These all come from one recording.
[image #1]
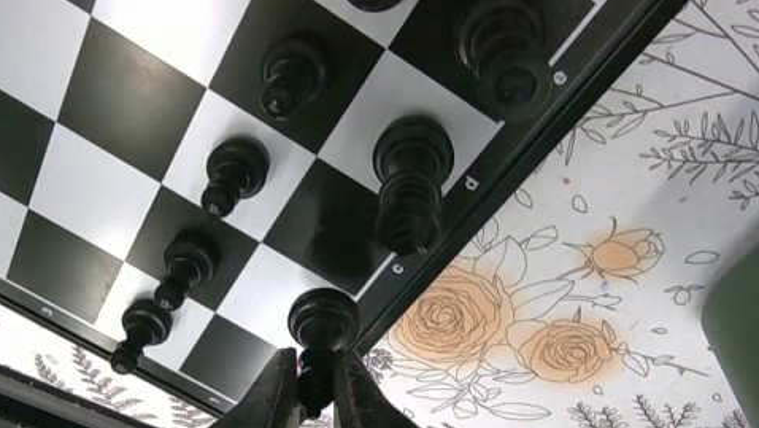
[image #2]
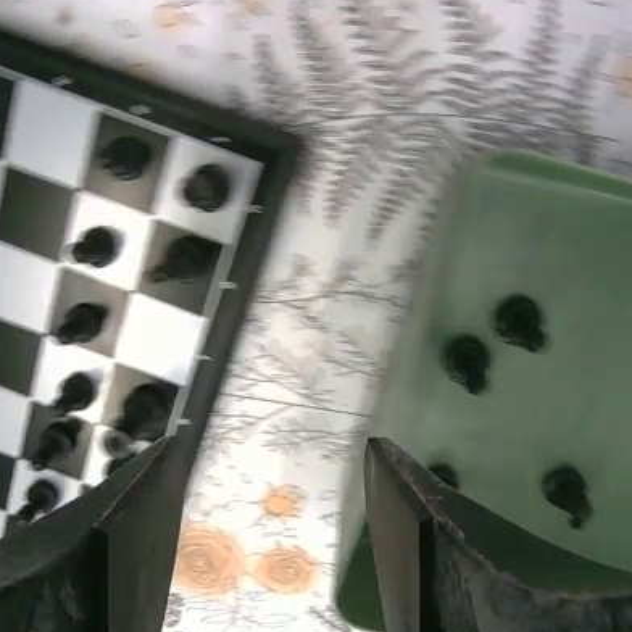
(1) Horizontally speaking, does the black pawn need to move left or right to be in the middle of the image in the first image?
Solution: right
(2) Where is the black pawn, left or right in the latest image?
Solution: left
